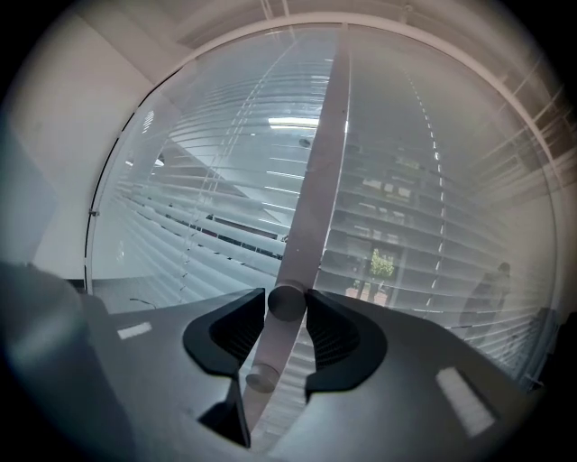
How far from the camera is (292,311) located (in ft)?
0.309

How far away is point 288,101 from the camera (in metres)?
0.158

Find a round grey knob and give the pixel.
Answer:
(286, 300)

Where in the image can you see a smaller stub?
(261, 377)
